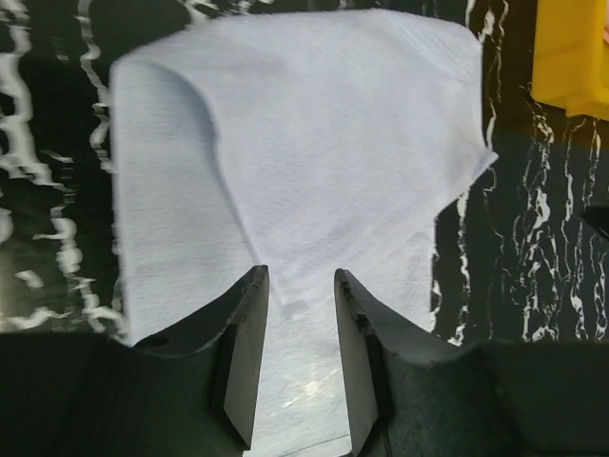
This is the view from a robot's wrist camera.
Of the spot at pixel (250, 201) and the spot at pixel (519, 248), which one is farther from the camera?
spot at pixel (519, 248)

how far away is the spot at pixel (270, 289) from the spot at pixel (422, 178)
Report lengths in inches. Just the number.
6.1

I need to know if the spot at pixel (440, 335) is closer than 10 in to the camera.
No.

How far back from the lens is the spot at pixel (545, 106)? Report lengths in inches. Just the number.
14.9

